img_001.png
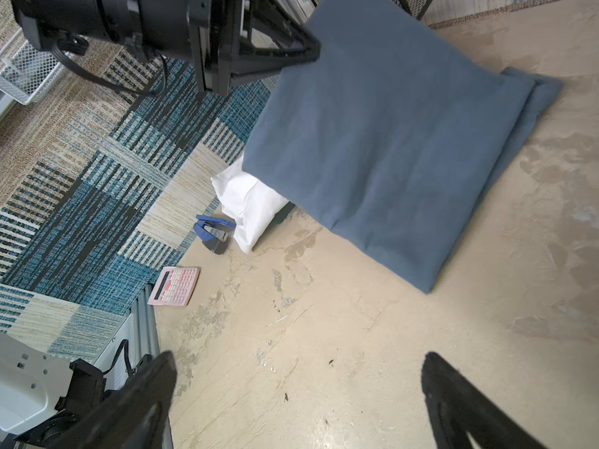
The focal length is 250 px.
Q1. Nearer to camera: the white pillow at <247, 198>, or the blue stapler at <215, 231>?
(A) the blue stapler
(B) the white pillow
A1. (B)

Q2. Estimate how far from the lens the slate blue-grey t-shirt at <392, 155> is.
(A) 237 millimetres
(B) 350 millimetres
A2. (A)

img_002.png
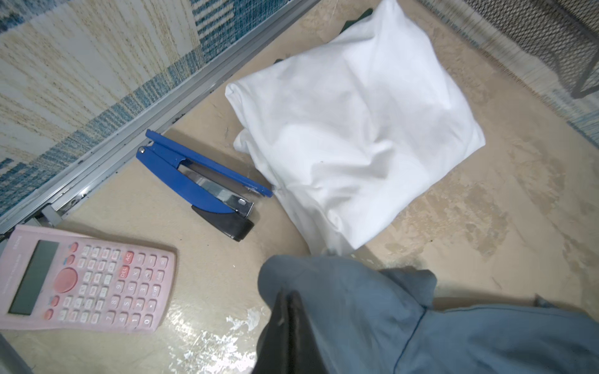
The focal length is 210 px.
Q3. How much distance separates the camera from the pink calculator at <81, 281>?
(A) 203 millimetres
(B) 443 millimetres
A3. (A)

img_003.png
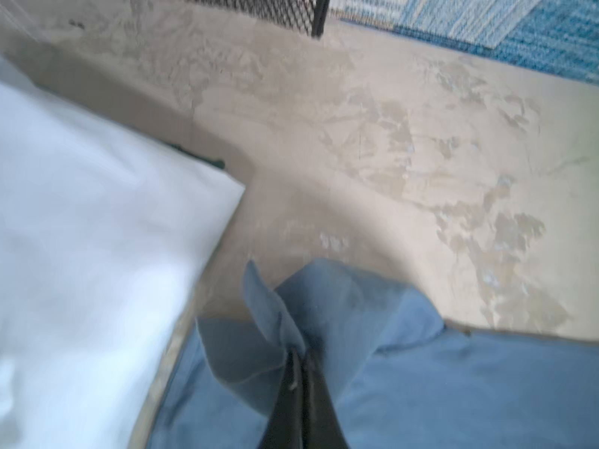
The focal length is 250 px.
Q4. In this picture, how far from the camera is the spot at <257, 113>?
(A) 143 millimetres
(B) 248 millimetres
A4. (B)

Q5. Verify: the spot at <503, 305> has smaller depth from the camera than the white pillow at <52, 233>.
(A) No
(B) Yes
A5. (A)

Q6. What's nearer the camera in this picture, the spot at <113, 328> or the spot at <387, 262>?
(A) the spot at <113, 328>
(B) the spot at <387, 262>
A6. (A)

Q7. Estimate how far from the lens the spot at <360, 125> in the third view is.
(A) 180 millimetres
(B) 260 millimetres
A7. (B)

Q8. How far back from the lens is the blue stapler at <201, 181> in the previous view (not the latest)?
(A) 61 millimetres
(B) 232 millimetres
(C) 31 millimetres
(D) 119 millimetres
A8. (B)

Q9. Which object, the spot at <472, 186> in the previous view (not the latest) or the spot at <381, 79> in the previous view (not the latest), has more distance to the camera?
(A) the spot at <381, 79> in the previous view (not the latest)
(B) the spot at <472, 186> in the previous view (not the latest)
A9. (B)

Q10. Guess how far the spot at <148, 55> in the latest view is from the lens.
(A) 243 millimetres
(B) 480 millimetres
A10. (A)

